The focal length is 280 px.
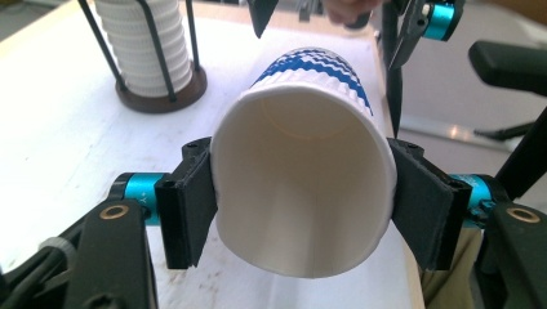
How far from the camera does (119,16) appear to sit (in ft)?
0.828

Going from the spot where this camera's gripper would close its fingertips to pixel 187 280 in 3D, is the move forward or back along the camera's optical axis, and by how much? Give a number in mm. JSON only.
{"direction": "forward", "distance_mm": 93}

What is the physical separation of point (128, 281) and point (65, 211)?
0.243 m

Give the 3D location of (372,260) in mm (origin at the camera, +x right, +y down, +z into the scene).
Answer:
(79, 86, 223)

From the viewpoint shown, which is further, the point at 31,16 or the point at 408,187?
the point at 31,16

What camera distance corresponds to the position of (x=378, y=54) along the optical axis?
43.2 centimetres

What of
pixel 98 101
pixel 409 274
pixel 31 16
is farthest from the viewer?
pixel 31 16

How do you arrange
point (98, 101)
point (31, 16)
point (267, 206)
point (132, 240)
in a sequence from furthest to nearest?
point (31, 16)
point (98, 101)
point (267, 206)
point (132, 240)

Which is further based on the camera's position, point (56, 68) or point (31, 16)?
point (31, 16)

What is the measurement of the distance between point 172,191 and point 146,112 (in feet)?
0.921

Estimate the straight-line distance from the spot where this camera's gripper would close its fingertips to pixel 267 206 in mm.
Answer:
20

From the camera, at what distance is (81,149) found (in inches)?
11.09

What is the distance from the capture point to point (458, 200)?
6.5cm

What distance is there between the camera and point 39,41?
1.340ft

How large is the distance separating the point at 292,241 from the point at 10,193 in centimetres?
27.6

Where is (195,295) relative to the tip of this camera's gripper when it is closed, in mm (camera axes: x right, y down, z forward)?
(-66, 94, 87)

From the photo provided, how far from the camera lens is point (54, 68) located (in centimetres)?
36.7

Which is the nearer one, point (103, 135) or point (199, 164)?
point (199, 164)

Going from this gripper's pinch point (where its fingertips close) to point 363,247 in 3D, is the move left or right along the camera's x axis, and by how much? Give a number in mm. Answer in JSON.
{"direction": "right", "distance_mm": 19}

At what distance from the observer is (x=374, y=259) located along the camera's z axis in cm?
22.4

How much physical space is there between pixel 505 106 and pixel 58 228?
5.446 feet

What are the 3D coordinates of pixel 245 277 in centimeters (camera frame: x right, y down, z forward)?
(-2.1, 9.3, 21.0)

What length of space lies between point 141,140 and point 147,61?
83mm

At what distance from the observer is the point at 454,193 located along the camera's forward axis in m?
0.065

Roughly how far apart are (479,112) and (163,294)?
58.09 inches

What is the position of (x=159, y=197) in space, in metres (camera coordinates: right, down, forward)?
(-0.030, 0.011, 0.073)

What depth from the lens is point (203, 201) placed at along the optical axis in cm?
8.7
